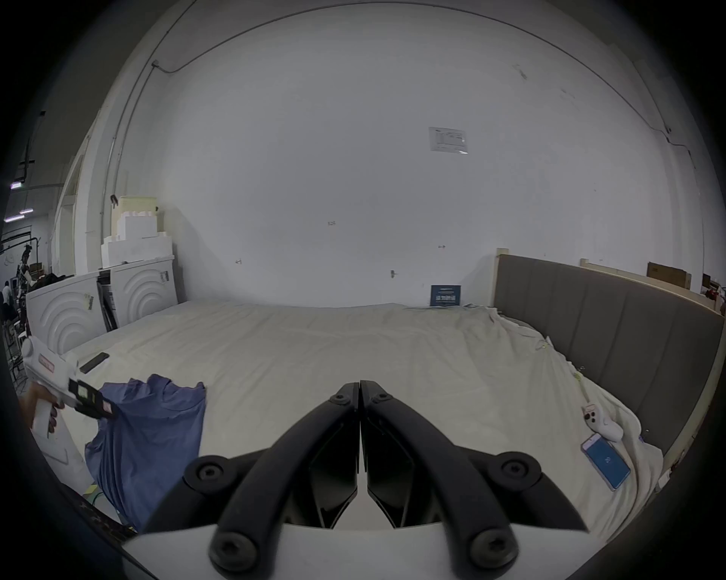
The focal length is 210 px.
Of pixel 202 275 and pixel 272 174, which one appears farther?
pixel 202 275

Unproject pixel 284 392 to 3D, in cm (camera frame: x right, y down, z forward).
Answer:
(-19.2, 24.6, 46.2)

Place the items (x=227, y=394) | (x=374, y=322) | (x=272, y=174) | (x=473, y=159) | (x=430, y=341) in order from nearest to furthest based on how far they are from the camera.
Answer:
1. (x=227, y=394)
2. (x=430, y=341)
3. (x=374, y=322)
4. (x=473, y=159)
5. (x=272, y=174)

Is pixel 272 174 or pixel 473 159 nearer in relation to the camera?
pixel 473 159

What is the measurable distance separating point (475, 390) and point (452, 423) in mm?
123

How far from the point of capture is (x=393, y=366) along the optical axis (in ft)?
1.88

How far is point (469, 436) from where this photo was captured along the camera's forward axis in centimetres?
31.6

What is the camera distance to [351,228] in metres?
1.14

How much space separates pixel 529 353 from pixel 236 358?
93.3 cm

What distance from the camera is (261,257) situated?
1226mm

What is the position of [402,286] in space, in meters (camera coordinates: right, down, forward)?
(0.216, -0.023, 1.186)

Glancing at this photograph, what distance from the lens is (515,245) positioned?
106.3 cm

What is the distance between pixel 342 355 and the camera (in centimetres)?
64.2

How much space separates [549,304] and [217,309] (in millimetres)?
1572

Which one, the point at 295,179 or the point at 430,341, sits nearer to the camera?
the point at 430,341

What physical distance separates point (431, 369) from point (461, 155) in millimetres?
1140

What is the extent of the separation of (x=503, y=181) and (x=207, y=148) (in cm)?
202.7

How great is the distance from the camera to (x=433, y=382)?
49.1 centimetres

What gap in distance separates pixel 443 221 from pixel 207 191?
1.59 meters

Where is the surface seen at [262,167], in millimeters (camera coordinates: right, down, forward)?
(-628, -763, 1100)

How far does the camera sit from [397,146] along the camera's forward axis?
101.5 cm

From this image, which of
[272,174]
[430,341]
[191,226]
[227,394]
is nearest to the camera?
[227,394]

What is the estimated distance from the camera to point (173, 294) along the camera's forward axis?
1191 millimetres
